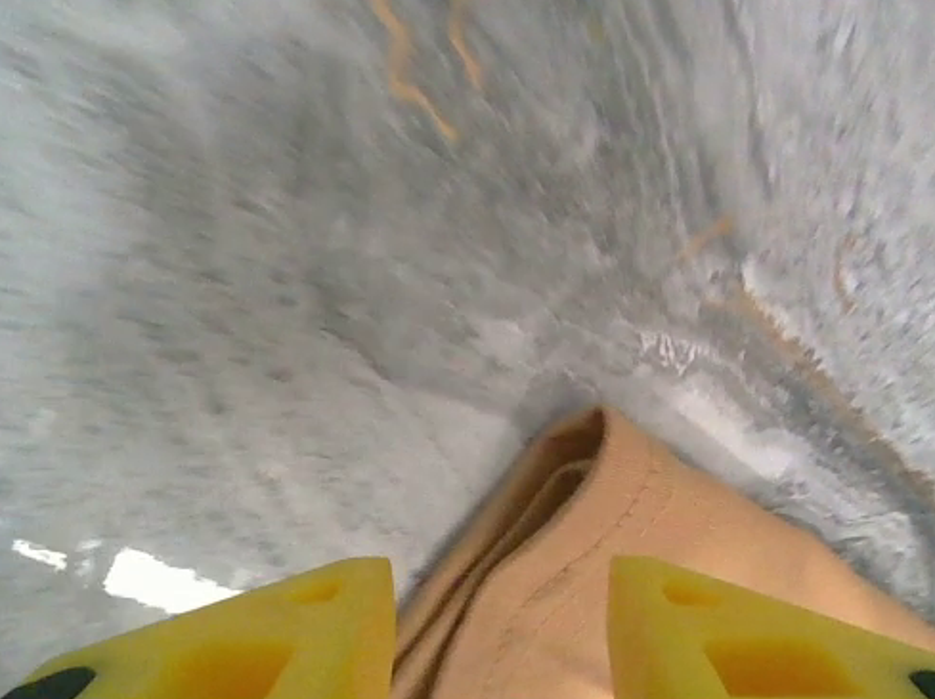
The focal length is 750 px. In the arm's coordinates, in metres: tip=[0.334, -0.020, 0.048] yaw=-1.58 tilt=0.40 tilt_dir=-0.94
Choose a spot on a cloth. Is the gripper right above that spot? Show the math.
Cloth: pixel (503, 677)
Spot straight below the gripper: (430, 479)
Gap right in the image ≈ 0.011 m
Gap up in the image ≈ -0.040 m
Image right, in the arm's axes = (cos(yaw), sin(yaw)) = (cos(-1.58), sin(-1.58)) = (-0.009, -1.000)
Image up, in the arm's axes = (-sin(yaw), cos(yaw)) = (1.000, -0.009)
Move = gap right × image right + gap up × image up = 0.011 × (-0.009, -1.000) + (-0.040) × (1.000, -0.009) = (-0.040, -0.011) m
New position = tip + move = (0.334, -0.020) + (-0.040, -0.011) = (0.294, -0.031) m
Length of the move = √((-0.040)² + (-0.011)²) = 0.041 m
Lined up (within 0.02 m)? 0.041 ≥ 0.02, so no
